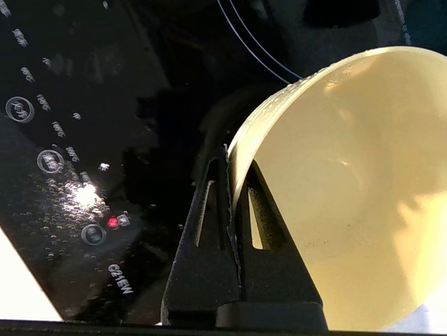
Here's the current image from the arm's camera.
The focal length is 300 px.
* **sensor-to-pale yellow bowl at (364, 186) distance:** 19 centimeters
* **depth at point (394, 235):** 19 centimeters
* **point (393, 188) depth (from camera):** 19 centimeters
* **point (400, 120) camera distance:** 17 centimeters
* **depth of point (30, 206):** 17 centimeters
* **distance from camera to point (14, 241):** 17 centimeters
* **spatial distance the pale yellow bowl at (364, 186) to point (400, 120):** 4 centimeters
